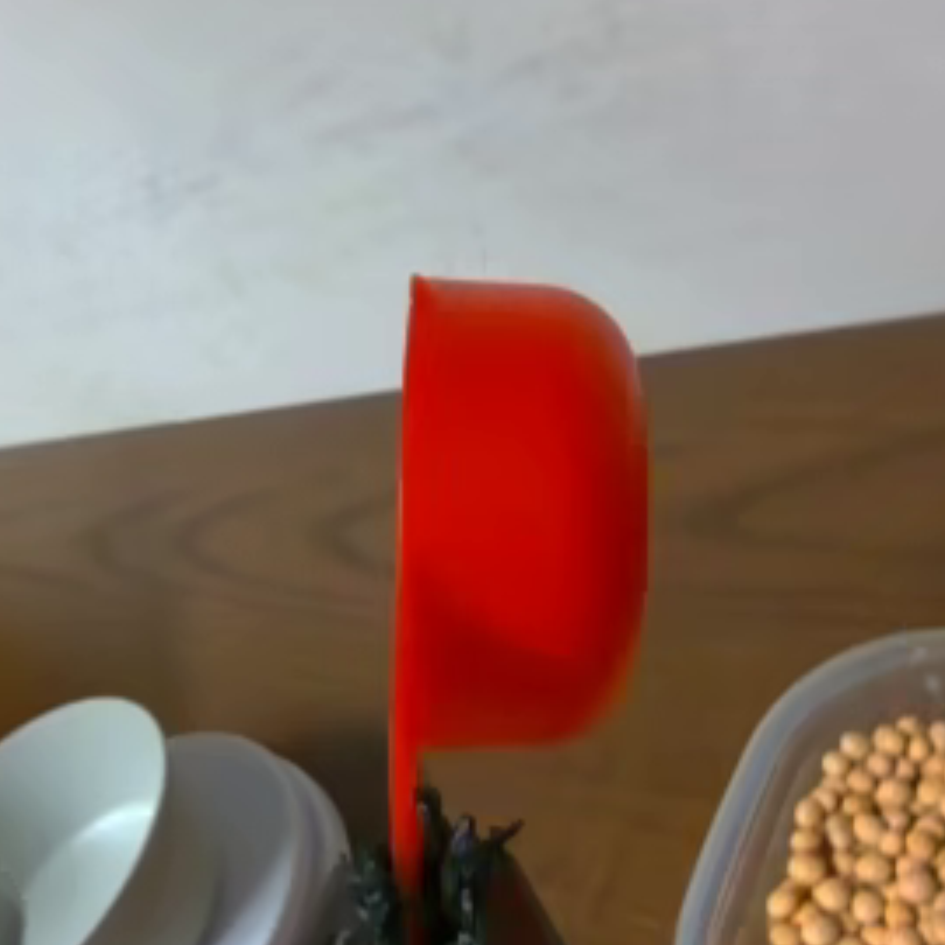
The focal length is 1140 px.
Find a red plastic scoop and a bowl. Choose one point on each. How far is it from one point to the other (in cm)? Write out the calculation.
Red plastic scoop: pixel (523, 495), depth: about 9.6 cm
Bowl: pixel (47, 883), depth: about 40.2 cm
Gap in the image plane: about 18.3 cm
Depth gap = 40.2 - 9.6 = 30.6 cm
Total distance = sqrt(gap in the image plane^2 + depth gap^2) = sqrt(18.3^2 + 30.6^2) = 35.7 cm
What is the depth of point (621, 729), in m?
0.374
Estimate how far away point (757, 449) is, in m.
0.436
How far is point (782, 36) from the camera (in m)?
0.385
